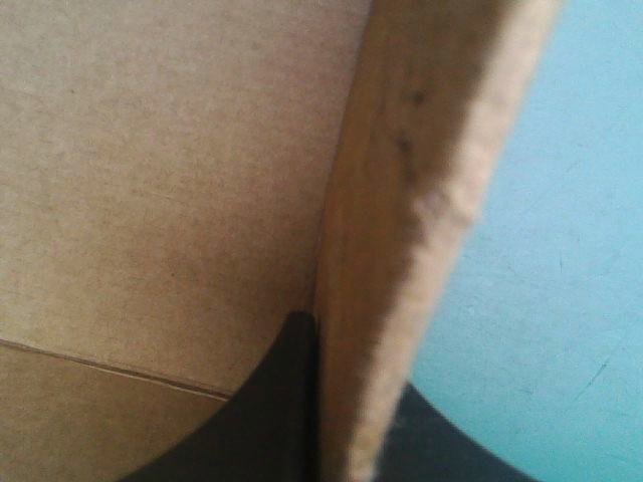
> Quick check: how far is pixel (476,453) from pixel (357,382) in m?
0.025 meters
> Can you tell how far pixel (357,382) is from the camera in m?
It's about 0.086 meters away.
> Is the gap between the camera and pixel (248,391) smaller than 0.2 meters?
yes
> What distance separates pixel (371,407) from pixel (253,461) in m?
Best guess: 0.023 meters.
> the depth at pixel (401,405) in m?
0.080 meters from the camera.
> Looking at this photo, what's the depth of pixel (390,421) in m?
Looks like 0.075 meters.
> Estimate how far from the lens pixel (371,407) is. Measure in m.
0.079 meters or so.
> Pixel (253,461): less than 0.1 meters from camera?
yes
